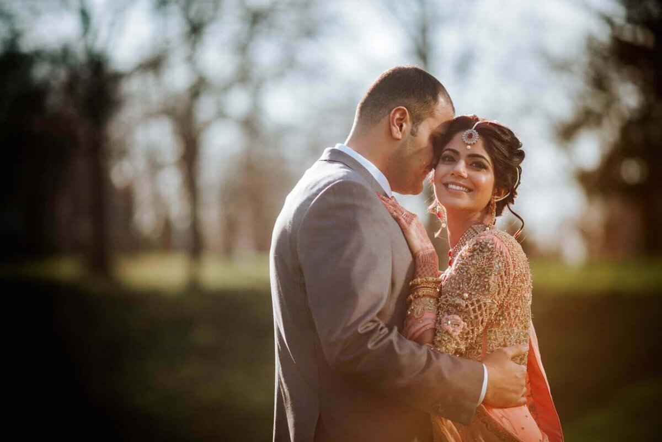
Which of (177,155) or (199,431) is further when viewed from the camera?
(177,155)

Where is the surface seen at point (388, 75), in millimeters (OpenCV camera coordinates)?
(267, -673, 3078)

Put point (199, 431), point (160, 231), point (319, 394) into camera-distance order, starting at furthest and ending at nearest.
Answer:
1. point (160, 231)
2. point (199, 431)
3. point (319, 394)

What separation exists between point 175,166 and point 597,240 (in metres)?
13.1

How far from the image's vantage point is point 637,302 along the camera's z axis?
1263cm

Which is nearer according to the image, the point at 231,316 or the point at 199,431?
the point at 199,431

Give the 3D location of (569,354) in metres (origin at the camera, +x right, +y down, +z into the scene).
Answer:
(4.15, 2.32, 11.58)

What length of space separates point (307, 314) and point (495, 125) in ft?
4.47

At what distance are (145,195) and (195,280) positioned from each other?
24.9m

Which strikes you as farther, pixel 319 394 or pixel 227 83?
pixel 227 83

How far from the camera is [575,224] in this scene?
61.3 ft

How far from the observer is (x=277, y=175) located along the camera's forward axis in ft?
97.5

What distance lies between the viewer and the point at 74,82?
519 inches

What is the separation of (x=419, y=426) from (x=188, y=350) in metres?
9.08

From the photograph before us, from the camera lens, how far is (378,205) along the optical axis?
2.68 m

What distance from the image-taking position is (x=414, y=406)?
103 inches

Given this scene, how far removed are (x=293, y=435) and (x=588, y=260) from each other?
15.5 meters

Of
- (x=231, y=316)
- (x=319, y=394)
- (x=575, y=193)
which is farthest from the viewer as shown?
(x=575, y=193)

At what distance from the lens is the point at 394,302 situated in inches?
109

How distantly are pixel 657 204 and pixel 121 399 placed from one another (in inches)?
502

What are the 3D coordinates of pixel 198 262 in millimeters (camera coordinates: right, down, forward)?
(-2969, 924, 14938)

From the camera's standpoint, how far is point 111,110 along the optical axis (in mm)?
13297

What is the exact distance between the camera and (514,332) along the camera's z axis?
3.02 meters
